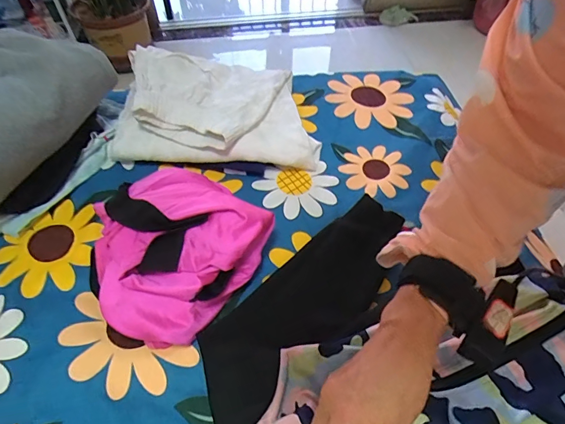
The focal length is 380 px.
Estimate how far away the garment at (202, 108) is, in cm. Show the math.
Opposite edges: (114, 136), (320, 145)
Real size ≈ 33.4 cm
Size in pixels = √((320 - 114)² + (145 - 136)²) = 206 px
Depth = focal length · real size / size in pixels = 380 · 33.4 / 206 = 61.6 cm
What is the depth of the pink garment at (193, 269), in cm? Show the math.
Opposite edges: (90, 257), (261, 257)
Real size ≈ 21.0 cm
Size in pixels = 261 - 90 = 171 px
Depth = focal length · real size / size in pixels = 380 · 21.0 / 171 = 46.7 cm
